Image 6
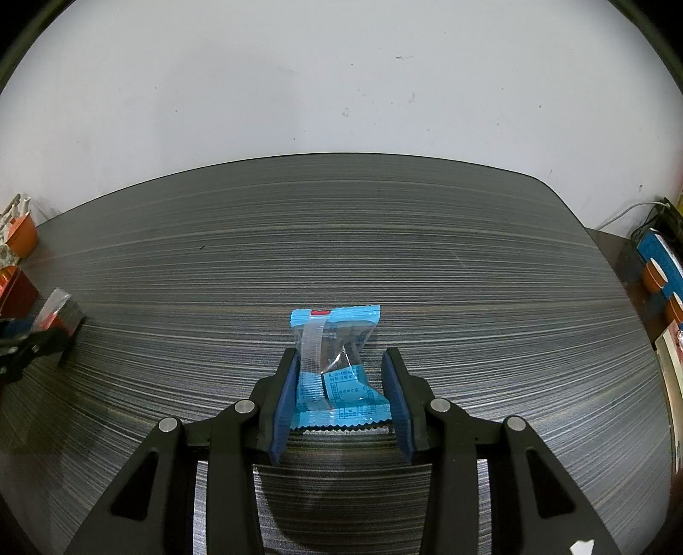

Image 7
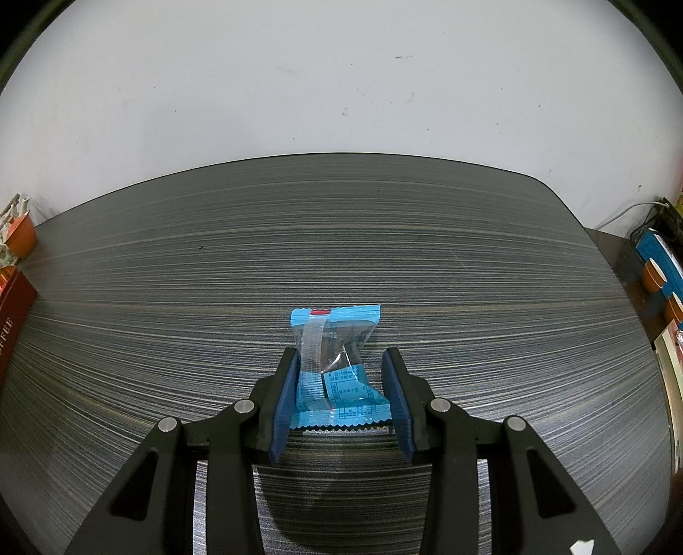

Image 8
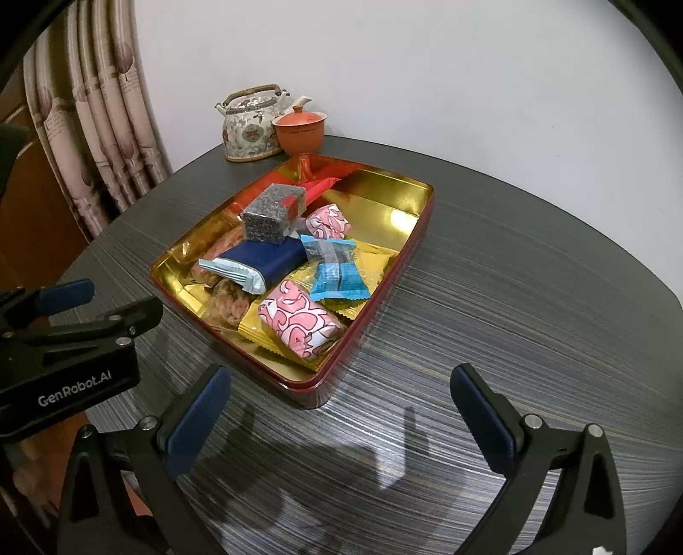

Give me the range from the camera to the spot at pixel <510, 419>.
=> 2.5 inches
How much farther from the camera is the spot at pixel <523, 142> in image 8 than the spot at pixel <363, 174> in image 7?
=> 2.0 inches
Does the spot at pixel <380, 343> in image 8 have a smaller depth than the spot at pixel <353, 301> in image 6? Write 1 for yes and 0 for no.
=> 0
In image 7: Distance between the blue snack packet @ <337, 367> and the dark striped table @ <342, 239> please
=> 4.3 inches
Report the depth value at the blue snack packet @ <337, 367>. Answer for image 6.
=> 3.9 inches
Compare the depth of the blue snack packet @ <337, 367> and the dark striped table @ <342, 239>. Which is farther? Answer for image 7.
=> the dark striped table
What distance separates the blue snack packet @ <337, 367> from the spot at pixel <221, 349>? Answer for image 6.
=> 2.8 inches
